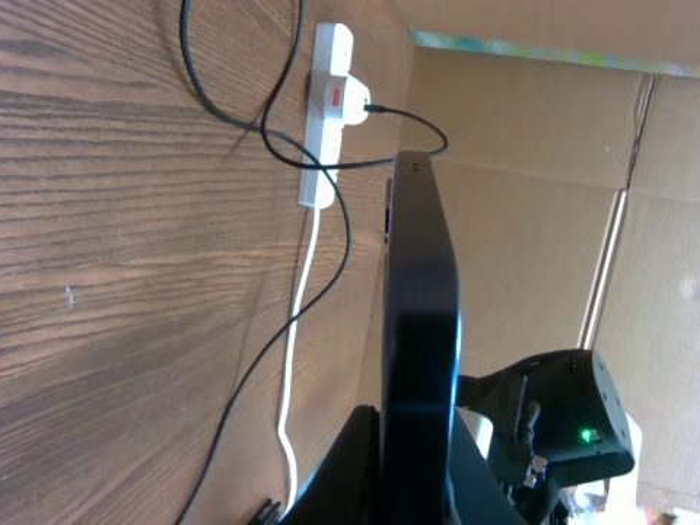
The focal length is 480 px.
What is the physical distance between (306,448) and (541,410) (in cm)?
59.7

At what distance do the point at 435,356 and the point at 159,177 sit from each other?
1.091 ft

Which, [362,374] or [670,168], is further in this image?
[362,374]

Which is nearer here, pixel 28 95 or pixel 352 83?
pixel 28 95

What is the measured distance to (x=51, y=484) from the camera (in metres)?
0.31

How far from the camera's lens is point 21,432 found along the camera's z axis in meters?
0.29

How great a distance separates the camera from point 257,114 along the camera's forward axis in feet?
1.47

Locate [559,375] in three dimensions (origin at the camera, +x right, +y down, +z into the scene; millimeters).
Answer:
(118, 64, 257)

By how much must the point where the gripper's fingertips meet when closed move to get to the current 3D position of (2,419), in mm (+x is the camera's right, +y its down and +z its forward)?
(-196, 52, 179)

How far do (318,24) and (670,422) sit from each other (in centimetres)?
91.5

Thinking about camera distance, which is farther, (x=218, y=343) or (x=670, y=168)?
(x=670, y=168)

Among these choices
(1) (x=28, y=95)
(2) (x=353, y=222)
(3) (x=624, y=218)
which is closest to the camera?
(1) (x=28, y=95)

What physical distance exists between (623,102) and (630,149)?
3.36 inches

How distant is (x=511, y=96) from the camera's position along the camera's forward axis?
0.88 m

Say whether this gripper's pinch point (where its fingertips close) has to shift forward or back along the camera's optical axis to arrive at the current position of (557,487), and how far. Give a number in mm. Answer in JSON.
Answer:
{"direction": "forward", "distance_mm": 178}

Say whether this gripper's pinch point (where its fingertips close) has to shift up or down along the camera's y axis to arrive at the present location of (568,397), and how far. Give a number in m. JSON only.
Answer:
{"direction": "down", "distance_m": 0.040}

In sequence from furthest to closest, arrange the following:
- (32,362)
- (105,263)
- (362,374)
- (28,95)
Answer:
(362,374)
(105,263)
(32,362)
(28,95)

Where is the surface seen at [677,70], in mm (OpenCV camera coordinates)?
(578, -339, 782)

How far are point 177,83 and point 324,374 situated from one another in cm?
55.3

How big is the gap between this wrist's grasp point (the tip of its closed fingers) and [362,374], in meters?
0.96

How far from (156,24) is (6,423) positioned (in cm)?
25.4

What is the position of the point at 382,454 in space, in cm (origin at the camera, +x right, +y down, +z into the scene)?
(0.4, 2.5, 6.1)

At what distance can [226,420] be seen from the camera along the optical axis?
1.668ft

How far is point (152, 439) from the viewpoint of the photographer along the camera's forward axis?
400 mm

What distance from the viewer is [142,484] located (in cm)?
39.8

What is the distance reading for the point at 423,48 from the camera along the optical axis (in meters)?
0.92

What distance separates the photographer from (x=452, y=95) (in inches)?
35.81
